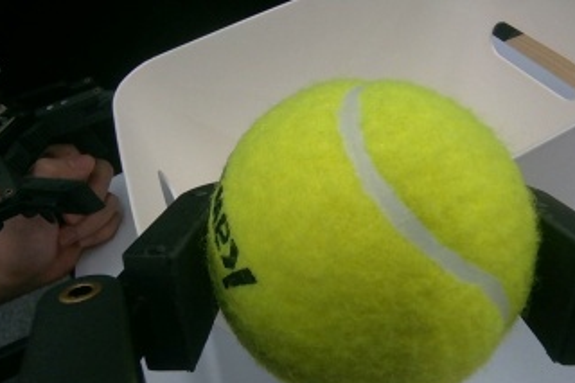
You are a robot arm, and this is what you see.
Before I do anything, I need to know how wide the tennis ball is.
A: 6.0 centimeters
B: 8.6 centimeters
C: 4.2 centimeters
A
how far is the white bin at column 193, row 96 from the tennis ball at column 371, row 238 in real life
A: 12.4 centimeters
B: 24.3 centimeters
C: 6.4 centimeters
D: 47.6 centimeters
B
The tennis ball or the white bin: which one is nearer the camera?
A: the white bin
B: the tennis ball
B
